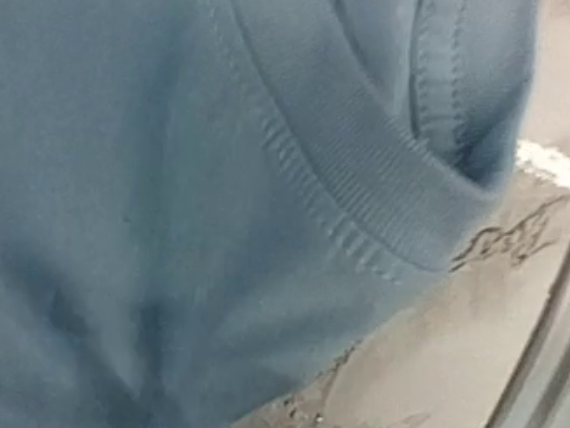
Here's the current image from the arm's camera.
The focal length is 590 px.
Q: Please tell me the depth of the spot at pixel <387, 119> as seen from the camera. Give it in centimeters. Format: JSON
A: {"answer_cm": 11.7}
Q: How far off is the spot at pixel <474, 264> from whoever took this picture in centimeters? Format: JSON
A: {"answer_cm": 13.4}
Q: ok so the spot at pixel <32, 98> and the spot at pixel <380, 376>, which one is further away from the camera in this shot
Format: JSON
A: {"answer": "spot at pixel <380, 376>"}
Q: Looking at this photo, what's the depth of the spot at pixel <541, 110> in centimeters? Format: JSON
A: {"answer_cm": 12.8}
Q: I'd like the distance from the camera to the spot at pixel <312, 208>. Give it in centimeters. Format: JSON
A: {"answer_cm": 11.9}
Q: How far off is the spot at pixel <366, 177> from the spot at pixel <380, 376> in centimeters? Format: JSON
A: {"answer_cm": 5.1}
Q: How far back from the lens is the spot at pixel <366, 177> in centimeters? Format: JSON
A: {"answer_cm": 11.8}
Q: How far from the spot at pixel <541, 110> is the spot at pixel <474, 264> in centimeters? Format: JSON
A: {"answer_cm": 3.9}
